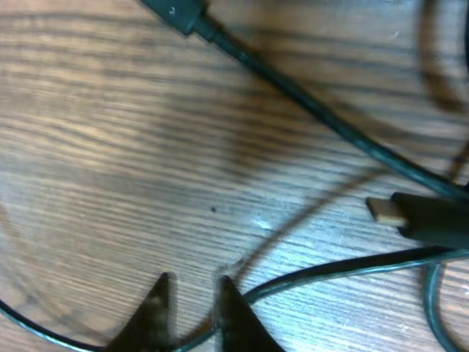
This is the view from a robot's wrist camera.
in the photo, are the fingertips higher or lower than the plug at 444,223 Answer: lower
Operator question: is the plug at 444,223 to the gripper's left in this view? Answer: no
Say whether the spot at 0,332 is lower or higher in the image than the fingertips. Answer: lower
